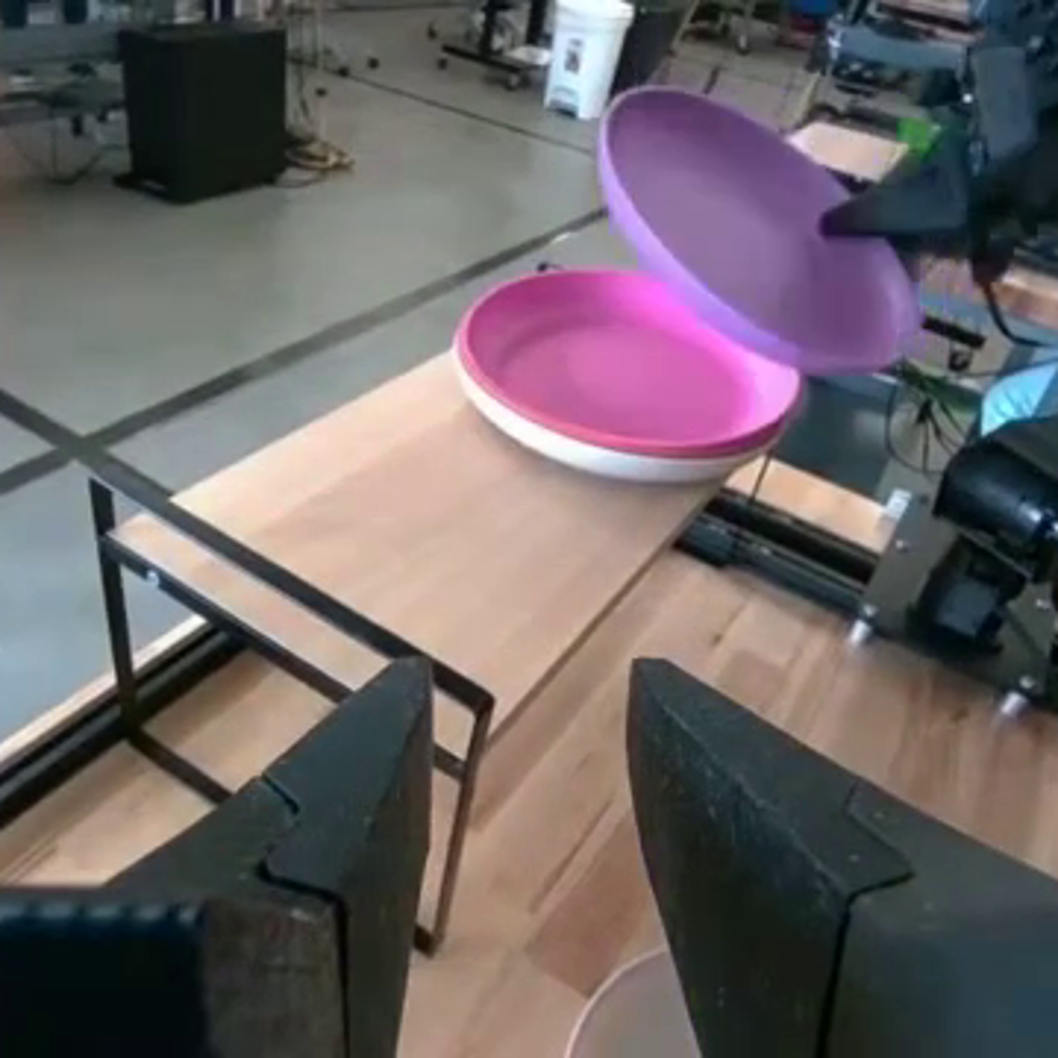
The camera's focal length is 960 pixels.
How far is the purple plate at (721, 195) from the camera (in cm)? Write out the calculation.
Actual size ≈ 19.1 cm
Opposite edges: (606, 119), (900, 354)
Size in pixels = √((900 − 606)² + (354 − 119)²) = 376 px
Depth = focal length × actual size / size in pixels = 960 × 19.1 / 376 = 48.8 cm
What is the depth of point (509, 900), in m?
0.476
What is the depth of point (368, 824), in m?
0.067
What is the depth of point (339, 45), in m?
5.525
